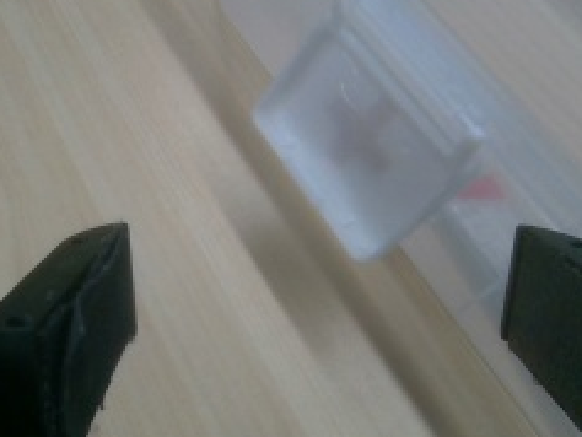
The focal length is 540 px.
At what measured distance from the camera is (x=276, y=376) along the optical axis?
8.05 inches

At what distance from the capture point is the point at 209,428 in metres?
0.195

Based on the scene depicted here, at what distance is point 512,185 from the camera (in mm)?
248

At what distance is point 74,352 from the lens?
72mm

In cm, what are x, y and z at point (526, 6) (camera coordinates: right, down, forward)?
(12.8, -11.6, 29.5)

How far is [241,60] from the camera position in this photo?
0.265 m

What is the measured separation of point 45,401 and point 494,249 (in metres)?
0.191

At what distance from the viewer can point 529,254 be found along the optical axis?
0.094 meters

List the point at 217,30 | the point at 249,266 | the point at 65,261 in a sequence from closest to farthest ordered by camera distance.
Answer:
the point at 65,261 → the point at 249,266 → the point at 217,30

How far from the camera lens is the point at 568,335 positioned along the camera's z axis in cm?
8.4

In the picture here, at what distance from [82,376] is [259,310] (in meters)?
0.142

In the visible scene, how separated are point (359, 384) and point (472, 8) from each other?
0.684ft

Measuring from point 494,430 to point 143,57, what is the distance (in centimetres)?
22.6

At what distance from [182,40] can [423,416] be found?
8.08 inches

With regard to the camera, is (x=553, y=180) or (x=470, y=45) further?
(x=470, y=45)

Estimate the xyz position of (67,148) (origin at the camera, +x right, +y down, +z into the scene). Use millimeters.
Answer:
(-101, -32, 237)

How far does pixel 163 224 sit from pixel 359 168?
0.310ft

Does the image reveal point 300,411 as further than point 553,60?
No

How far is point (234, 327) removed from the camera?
0.211 metres

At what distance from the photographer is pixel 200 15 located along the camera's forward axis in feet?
0.901

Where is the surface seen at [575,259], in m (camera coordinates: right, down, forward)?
(0.044, 0.006, 0.084)

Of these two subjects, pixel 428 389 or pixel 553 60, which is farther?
pixel 553 60

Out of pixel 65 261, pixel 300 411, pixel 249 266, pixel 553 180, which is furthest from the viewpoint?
pixel 553 180
